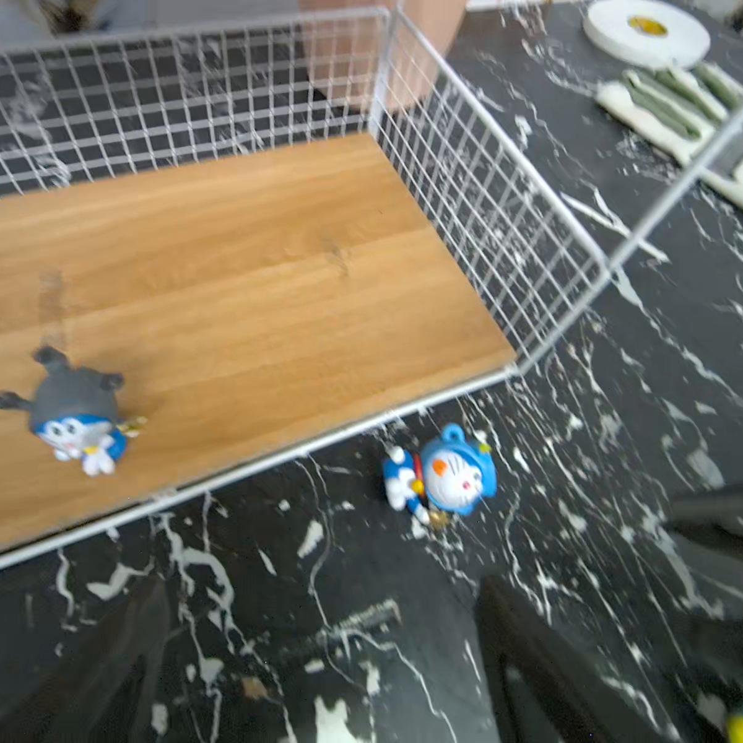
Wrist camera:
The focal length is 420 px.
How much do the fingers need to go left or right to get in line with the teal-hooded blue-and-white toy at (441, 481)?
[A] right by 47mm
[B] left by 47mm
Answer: [A] right by 47mm
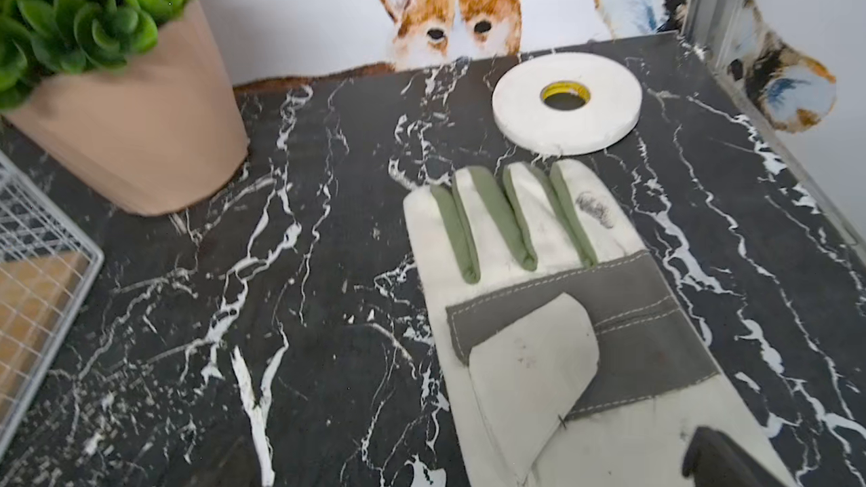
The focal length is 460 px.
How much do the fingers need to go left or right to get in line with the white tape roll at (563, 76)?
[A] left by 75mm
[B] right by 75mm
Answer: [B] right by 75mm
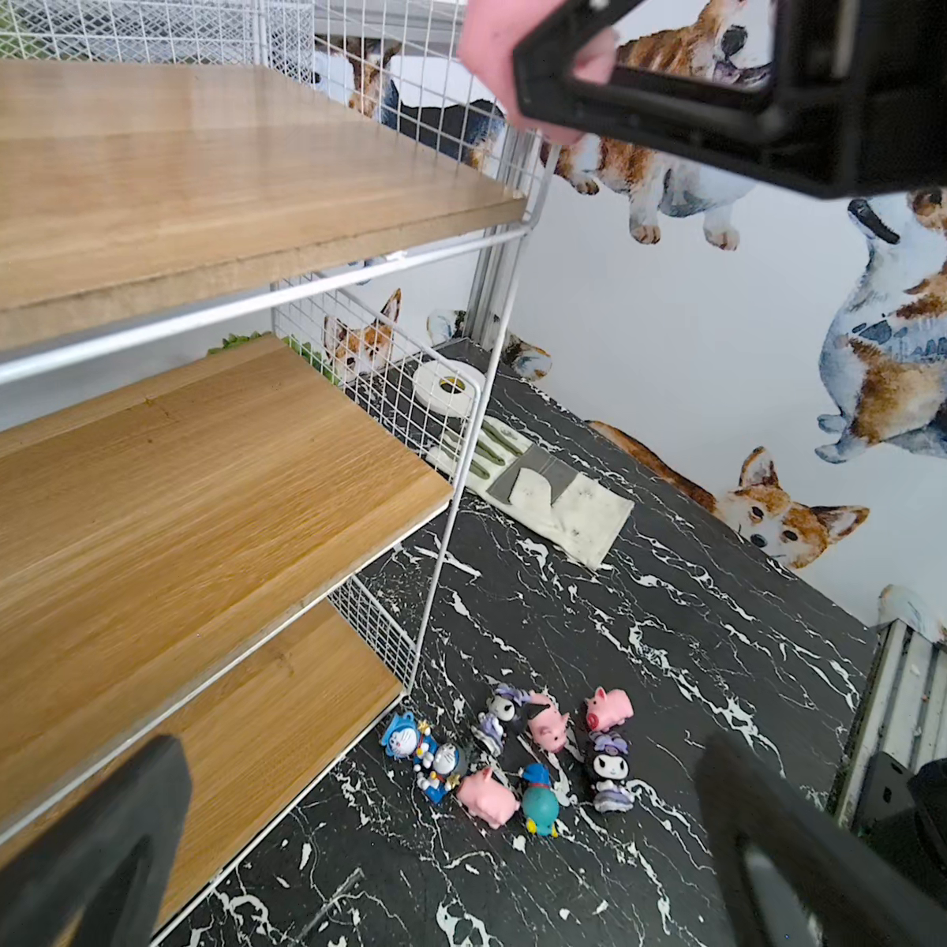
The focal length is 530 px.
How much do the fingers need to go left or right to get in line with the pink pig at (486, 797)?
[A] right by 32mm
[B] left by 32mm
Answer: [A] right by 32mm
